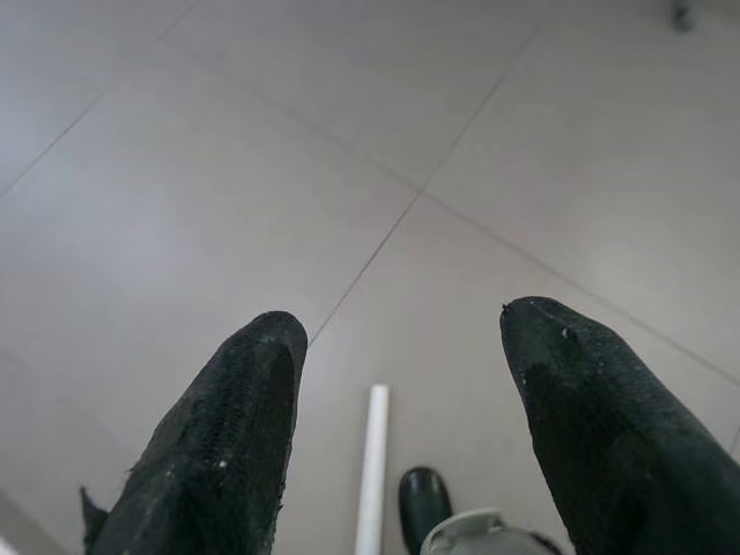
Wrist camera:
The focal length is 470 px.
As for the surface at column 652, row 392 and the surface at column 145, row 94, the farther away is the surface at column 145, row 94.
The surface at column 295, row 375 sits 4 in from the camera.
Of the pair the surface at column 626, row 28 and the surface at column 219, row 435, the one farther out is the surface at column 626, row 28.
Looking through the camera, the surface at column 475, row 54 is about 34 in away.
